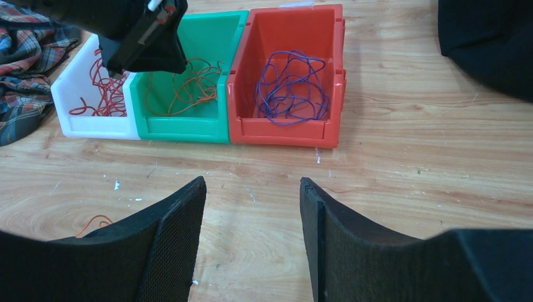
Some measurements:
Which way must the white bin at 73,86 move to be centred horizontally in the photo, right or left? right
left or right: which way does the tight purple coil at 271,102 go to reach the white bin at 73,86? left
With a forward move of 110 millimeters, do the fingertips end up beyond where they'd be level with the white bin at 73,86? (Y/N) N
